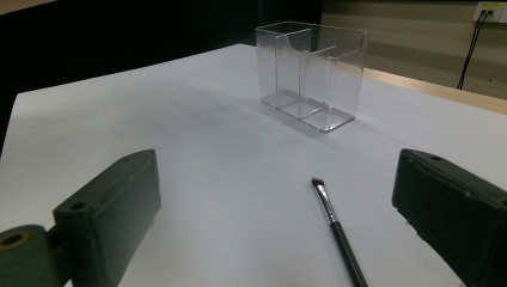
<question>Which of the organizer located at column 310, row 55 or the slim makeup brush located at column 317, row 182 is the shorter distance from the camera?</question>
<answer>slim makeup brush</answer>
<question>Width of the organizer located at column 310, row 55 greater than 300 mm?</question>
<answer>no</answer>
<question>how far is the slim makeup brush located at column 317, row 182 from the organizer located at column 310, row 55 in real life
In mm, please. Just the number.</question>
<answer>129</answer>
